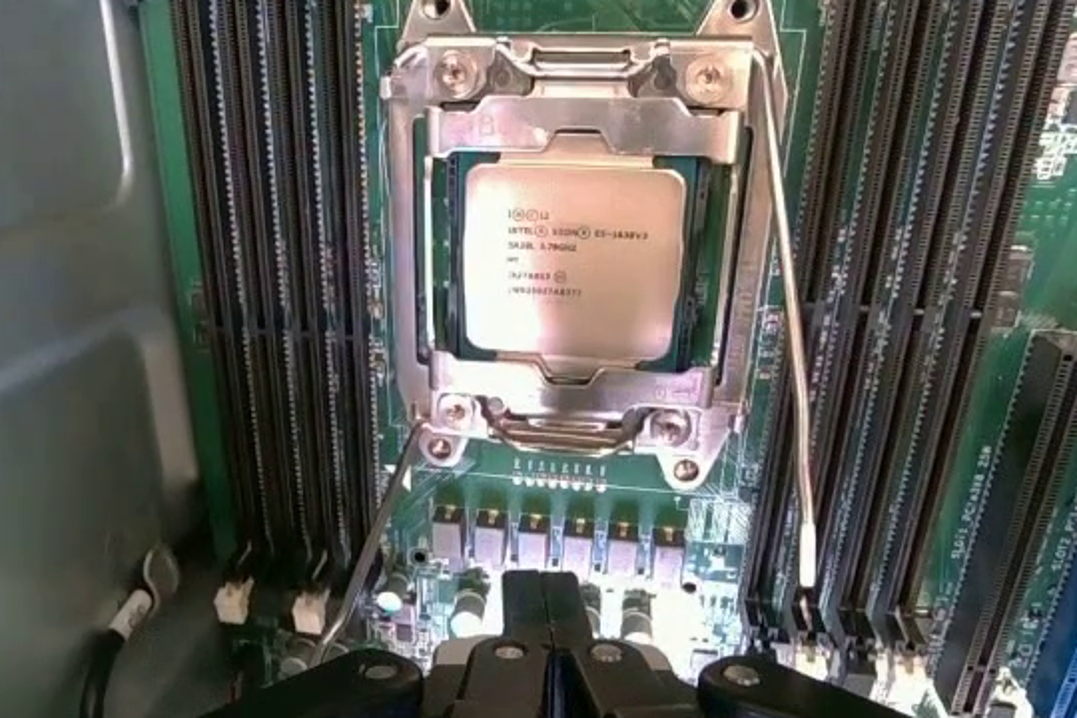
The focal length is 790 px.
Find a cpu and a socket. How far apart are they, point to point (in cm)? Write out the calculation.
Cpu: pixel (571, 258), depth ≈ 15.8 cm
Socket: pixel (411, 290), depth ≈ 17.1 cm
Difference in the image plane ≈ 3.3 cm
Depth difference = 17.1 − 15.8 = 1.3 cm
Total distance = √(difference in the image plane² + depth difference²) = √(3.3² + 1.3²) = 3.5 cm
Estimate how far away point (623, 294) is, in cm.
15.8
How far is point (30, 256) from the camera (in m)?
0.143
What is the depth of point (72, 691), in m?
0.167
